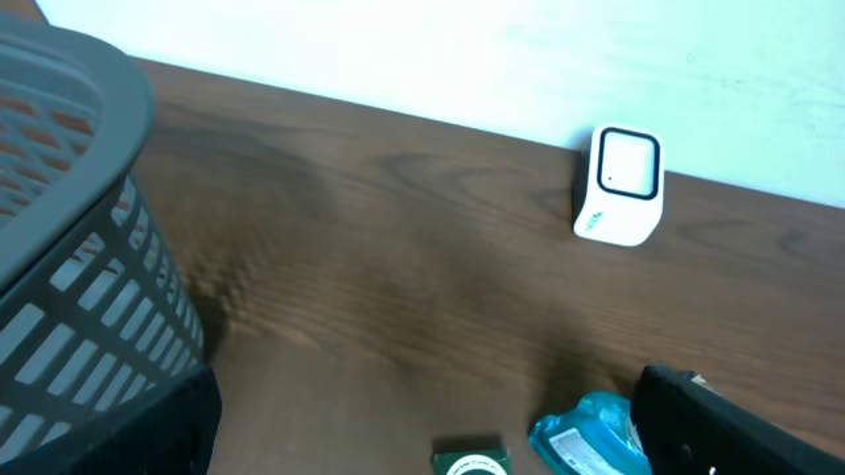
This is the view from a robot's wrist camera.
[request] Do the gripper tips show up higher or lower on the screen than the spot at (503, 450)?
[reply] higher
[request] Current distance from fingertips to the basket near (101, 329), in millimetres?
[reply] around 206 mm
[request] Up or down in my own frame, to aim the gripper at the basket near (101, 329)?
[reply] down
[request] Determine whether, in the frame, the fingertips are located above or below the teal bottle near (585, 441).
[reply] above
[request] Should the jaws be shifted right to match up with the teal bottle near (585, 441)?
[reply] yes
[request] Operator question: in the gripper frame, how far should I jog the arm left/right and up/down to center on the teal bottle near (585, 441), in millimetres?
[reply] 116 mm right, 197 mm down
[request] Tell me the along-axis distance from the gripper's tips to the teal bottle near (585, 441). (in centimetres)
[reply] around 14 cm
